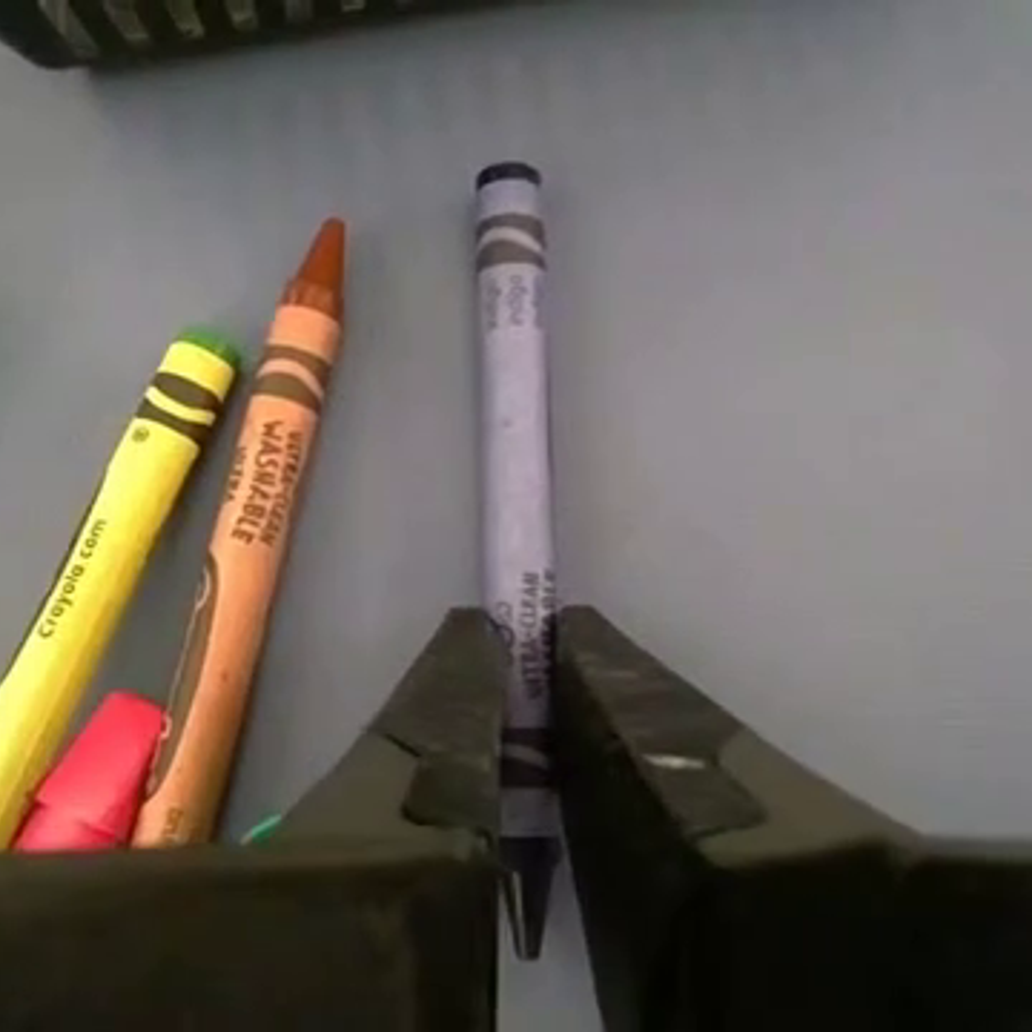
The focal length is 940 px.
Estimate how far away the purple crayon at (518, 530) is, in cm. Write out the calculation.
True size ≈ 9.2 cm
Edges: (506, 164), (532, 958)
Size in pixels = sqrt((532 - 506)^2 + (958 - 164)^2) = 794 px
Depth = focal length * true size / size in pixels = 940 * 9.2 / 794 = 10.9 cm
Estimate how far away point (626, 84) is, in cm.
12.2
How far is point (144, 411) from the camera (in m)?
0.109
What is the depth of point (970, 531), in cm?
11.1
